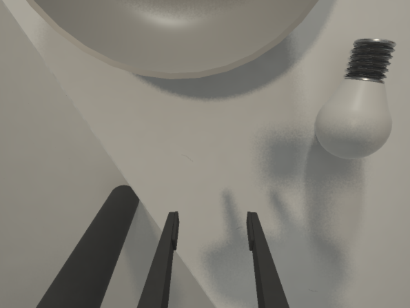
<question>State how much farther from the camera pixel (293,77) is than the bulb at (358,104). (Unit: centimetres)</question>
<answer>3.3</answer>
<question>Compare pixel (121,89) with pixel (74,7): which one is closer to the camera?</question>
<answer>pixel (74,7)</answer>
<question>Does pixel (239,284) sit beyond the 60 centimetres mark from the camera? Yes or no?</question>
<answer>no</answer>
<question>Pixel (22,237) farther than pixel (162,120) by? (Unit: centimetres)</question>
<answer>66.4</answer>
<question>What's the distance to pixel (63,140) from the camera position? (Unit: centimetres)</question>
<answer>81.6</answer>
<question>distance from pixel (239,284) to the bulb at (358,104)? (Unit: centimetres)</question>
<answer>18.2</answer>
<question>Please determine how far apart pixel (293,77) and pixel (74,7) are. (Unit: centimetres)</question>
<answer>15.2</answer>
